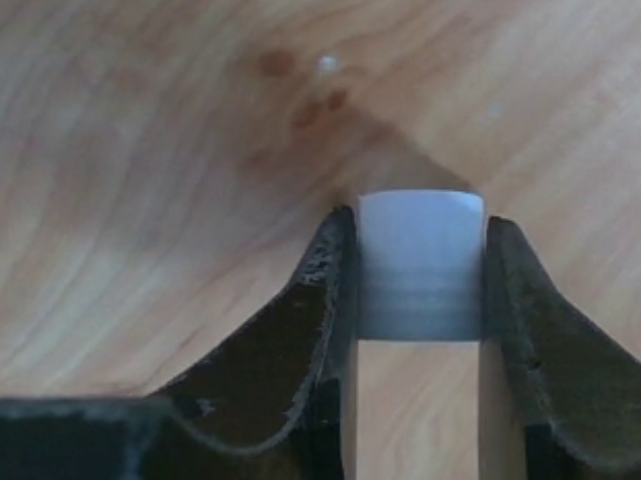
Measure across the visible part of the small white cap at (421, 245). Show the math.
Physical span ≈ 2.1 cm
Edge pixels: (421, 190), (421, 340)
Apparent span = 340 - 190 = 150 px
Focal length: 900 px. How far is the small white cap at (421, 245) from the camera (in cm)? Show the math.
Depth = focal length * physical span / apparent span = 900 * 2.1 / 150 = 12.6 cm
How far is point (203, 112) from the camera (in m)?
0.130
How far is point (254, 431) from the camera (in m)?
0.064
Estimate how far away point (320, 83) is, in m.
0.131
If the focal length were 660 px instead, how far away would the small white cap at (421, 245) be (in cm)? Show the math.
Depth = focal length * physical span / apparent span = 660 * 2.1 / 150 = 9.2 cm
